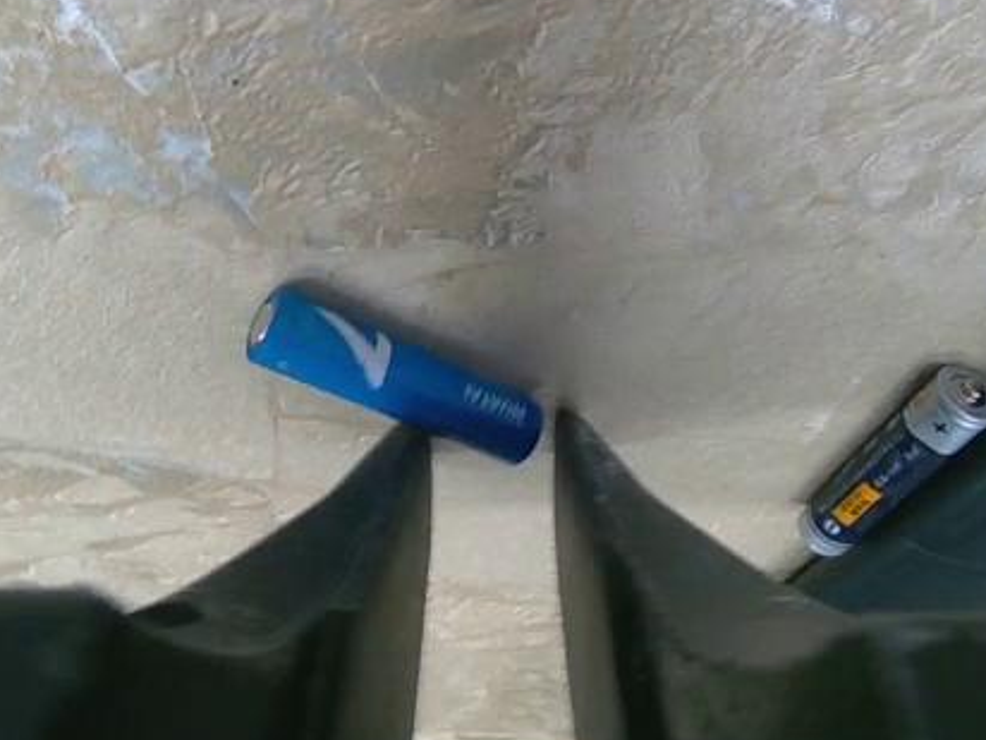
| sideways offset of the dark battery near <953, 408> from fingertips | right 6.7 cm |
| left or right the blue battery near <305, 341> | left |
